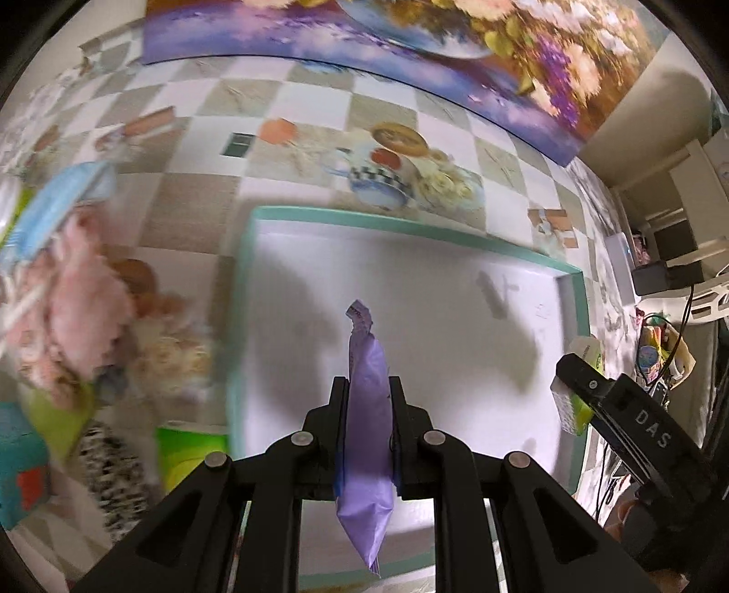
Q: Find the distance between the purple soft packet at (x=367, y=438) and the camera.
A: The depth is 85 millimeters.
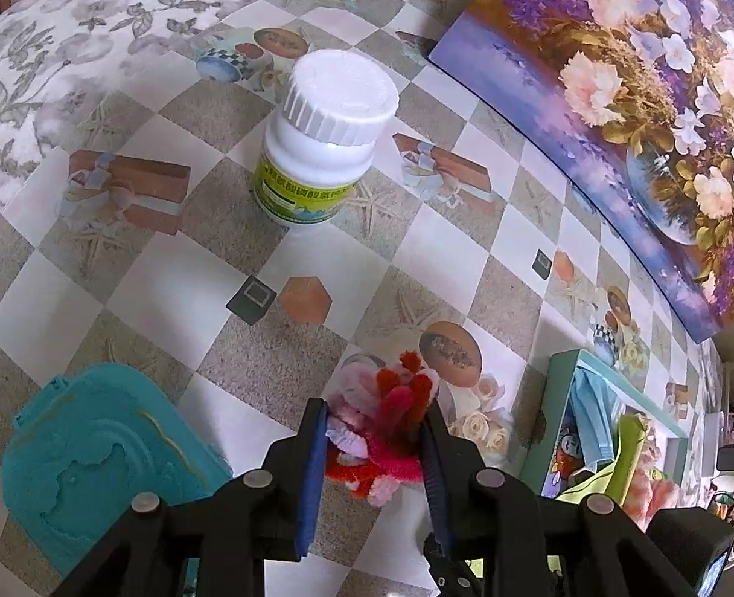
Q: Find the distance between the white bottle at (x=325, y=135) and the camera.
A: The depth is 145 millimeters.
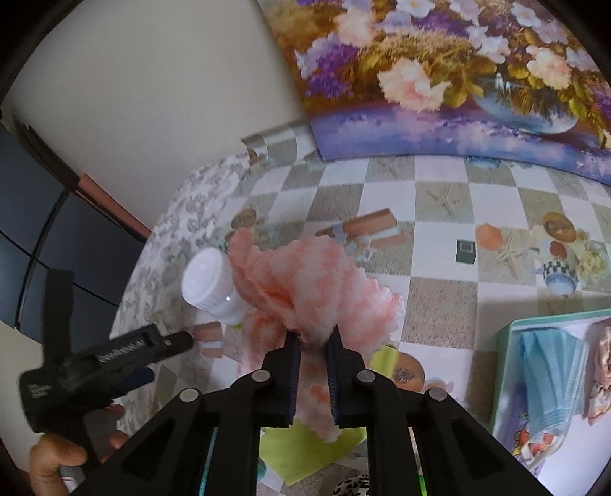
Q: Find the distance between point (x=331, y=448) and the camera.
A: The depth is 161 millimeters.
